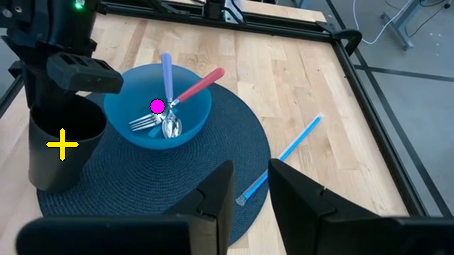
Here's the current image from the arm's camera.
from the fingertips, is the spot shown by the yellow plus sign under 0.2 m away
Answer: No
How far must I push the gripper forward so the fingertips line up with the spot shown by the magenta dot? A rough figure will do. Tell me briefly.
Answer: Roughly 0.34 m ahead of the tips.
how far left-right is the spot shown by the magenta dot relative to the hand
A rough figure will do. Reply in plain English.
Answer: 0.15 m left to line up with the spot shown by the magenta dot.
